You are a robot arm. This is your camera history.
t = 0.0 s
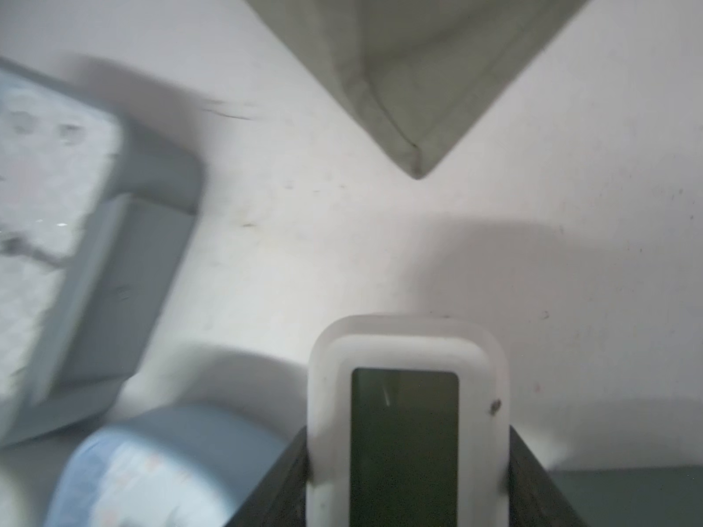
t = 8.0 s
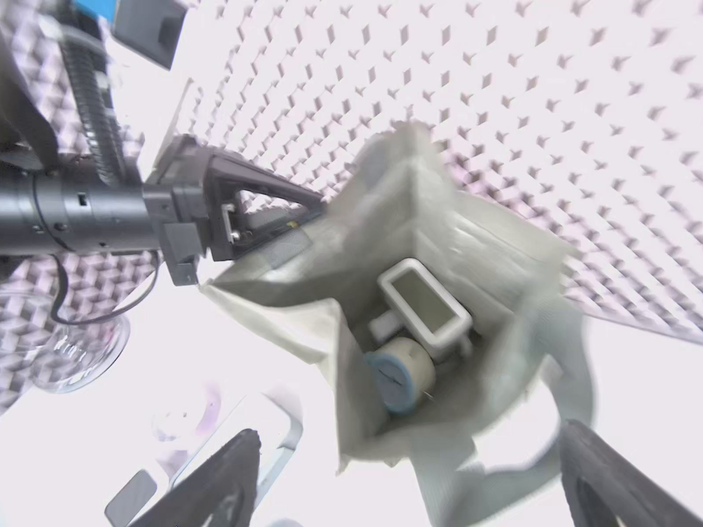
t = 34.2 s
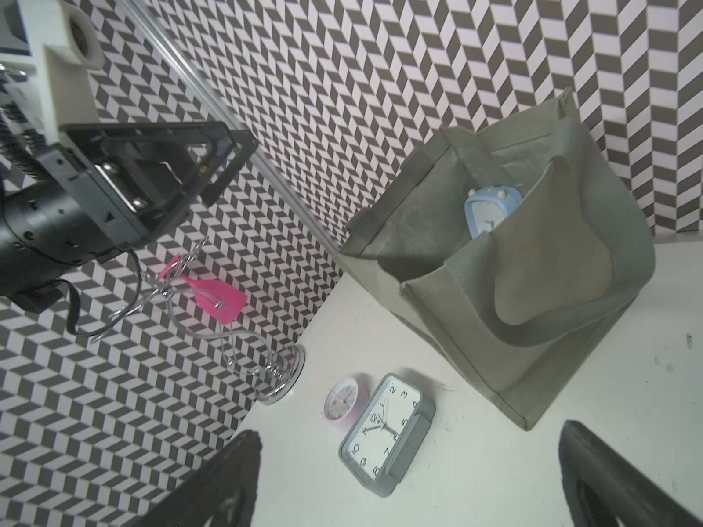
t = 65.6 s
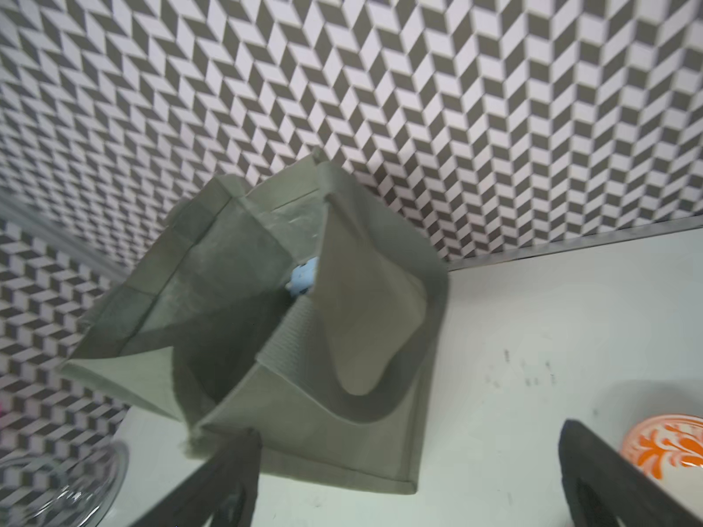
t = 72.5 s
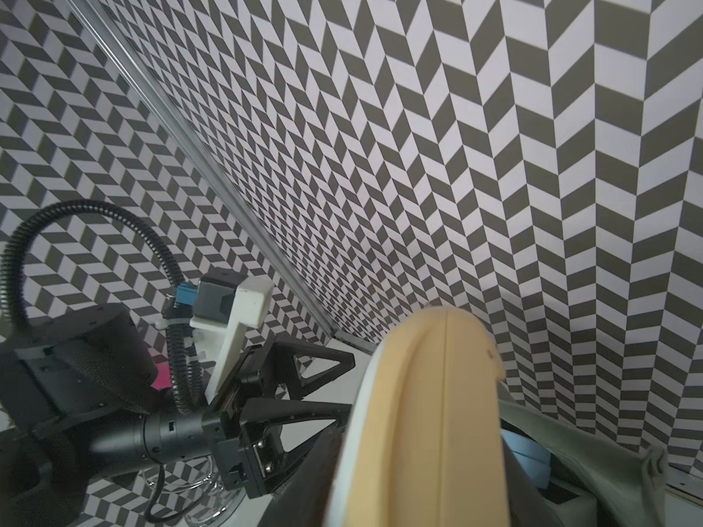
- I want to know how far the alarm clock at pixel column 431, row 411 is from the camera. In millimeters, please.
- Roughly 68 mm.
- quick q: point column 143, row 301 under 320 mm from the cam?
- Nope.
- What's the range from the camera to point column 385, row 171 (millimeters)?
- Roughly 320 mm.
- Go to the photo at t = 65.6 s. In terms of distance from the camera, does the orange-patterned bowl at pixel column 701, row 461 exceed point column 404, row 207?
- Nope.
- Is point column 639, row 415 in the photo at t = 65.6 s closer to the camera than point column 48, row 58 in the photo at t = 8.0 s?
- Yep.
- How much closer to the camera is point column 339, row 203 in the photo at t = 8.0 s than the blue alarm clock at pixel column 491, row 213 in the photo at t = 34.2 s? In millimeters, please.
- 74 mm.
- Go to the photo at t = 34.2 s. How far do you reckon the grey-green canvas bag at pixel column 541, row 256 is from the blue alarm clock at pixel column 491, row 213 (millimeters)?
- Roughly 154 mm.
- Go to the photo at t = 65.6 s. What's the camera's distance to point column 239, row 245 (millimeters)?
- Roughly 405 mm.
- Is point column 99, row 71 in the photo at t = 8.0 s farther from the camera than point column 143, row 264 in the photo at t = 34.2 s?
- Nope.
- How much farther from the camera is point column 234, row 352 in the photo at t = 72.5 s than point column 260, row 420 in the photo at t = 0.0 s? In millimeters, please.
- 84 mm.
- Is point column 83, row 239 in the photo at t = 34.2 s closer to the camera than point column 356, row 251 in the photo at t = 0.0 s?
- Nope.
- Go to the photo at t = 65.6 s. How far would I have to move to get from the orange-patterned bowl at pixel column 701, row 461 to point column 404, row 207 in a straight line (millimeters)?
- Roughly 420 mm.
